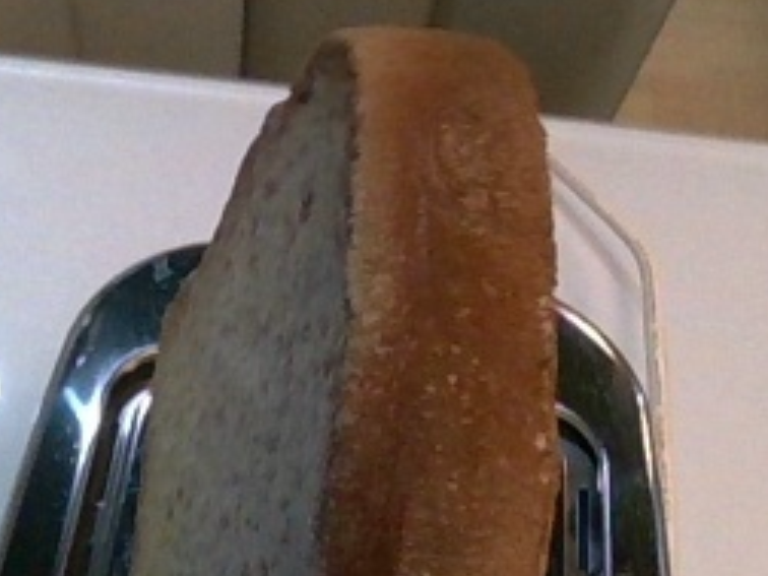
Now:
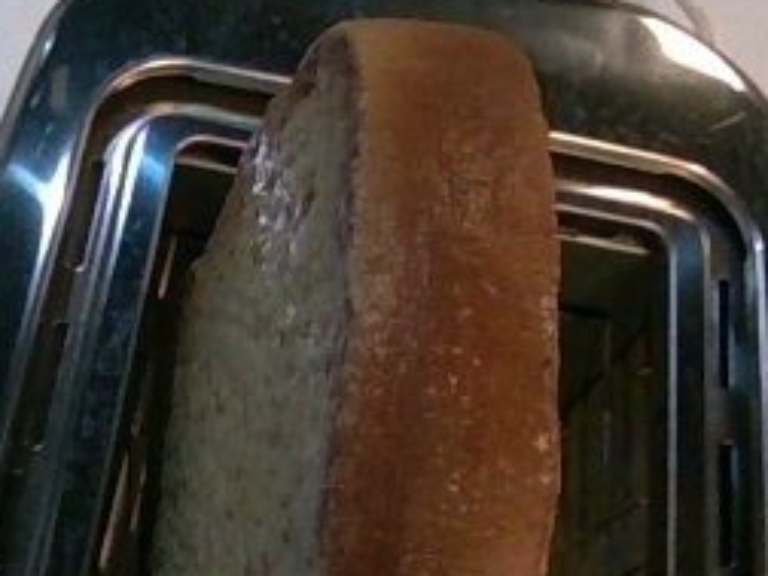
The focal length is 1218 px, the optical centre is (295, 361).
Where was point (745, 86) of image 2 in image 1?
[604, 343]
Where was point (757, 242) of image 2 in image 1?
[604, 461]
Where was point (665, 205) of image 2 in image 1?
hidden
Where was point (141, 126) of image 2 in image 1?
[144, 399]
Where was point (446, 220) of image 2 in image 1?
moved
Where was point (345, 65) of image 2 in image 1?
on the gripper
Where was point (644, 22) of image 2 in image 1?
hidden
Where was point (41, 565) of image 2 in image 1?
out of view
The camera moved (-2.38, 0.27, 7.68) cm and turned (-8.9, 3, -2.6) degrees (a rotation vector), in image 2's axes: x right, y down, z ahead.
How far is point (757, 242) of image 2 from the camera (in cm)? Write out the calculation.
Match in image 1: (604, 461)
Lens distortion: small
Corrected for the turn = (604, 461) rotated by (8.9, -3, 2.6) degrees = (536, 284)
Parallax in x = 536 - 757 = -221 px
Pixels from centre = 536 - 295 = 241 px
Depth = (focal length * move right - pixels from centre * move ahead) / parallax = (1218 * (-2.38) - 241 * 7.68) / (-221) = (-2898.84 - 1850.88) / (-221) = -4749.72 / (-221) = 21.5 cm
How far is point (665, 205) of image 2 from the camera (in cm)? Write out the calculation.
Match in image 1: hidden, so can't triangulate
Estimated depth ~ 21.5 cm
